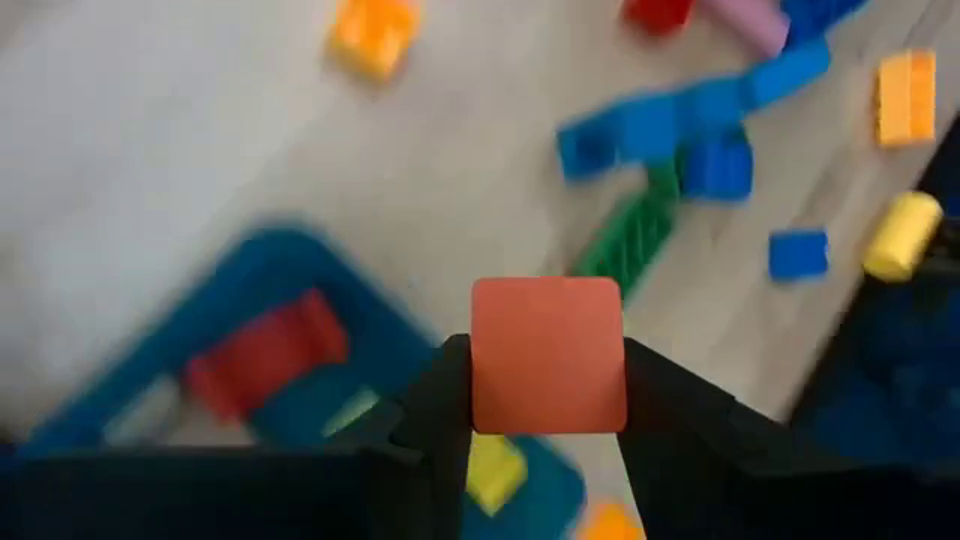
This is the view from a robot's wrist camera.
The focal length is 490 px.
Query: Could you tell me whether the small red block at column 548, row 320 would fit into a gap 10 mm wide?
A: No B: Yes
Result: A: No
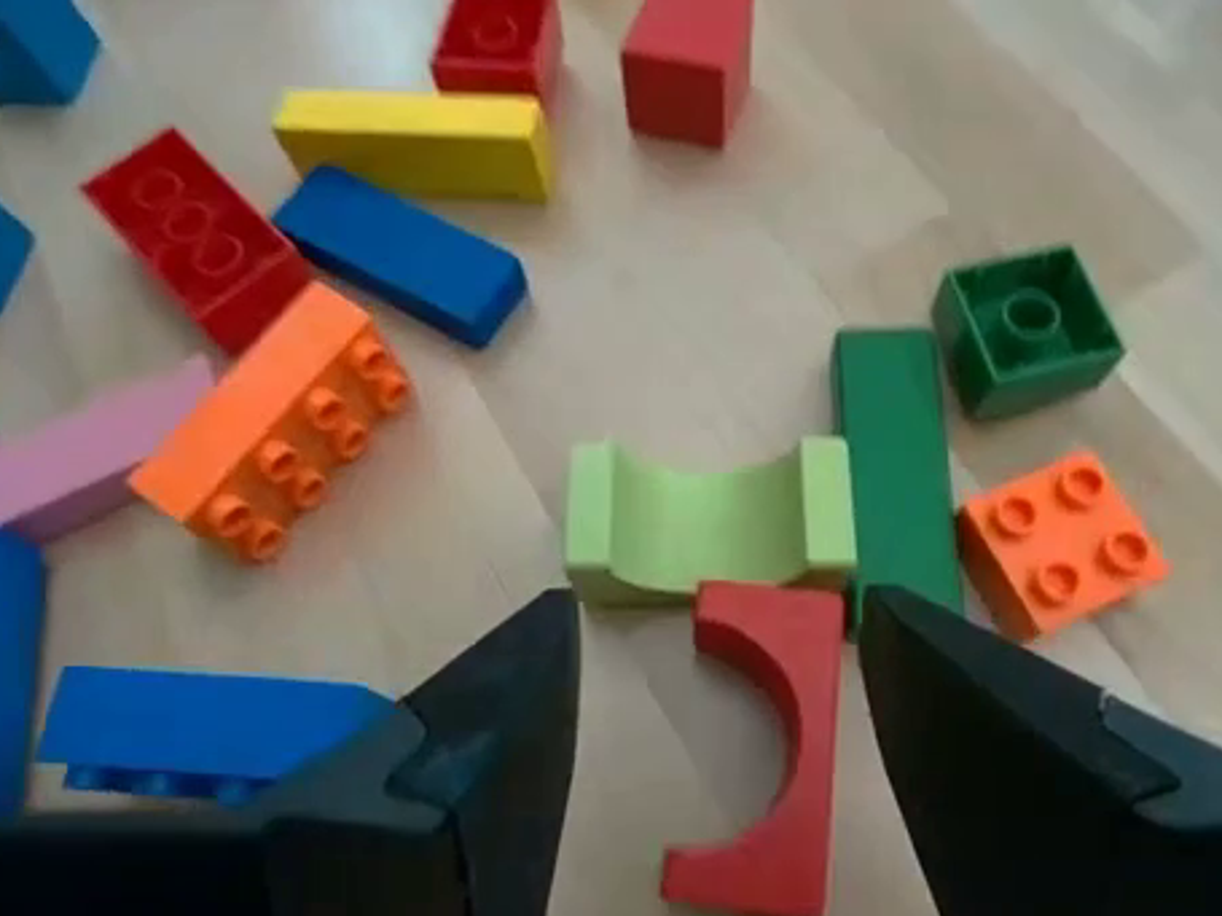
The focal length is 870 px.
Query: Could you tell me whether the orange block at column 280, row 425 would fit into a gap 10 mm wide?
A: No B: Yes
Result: A: No
